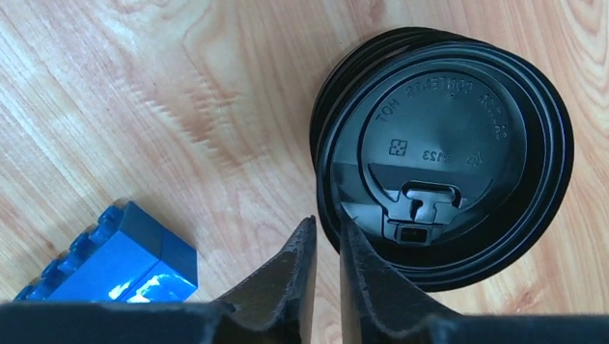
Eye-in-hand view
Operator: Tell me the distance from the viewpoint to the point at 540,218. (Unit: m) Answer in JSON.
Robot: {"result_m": 0.154}
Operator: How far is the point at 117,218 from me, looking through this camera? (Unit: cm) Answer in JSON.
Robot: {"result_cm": 17.0}
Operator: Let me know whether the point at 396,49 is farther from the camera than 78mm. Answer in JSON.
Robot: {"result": true}
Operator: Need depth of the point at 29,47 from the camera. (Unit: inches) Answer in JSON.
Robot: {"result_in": 6.3}
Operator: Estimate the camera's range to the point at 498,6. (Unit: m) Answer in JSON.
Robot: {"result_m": 0.199}
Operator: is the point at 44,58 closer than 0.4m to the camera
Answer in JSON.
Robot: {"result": true}
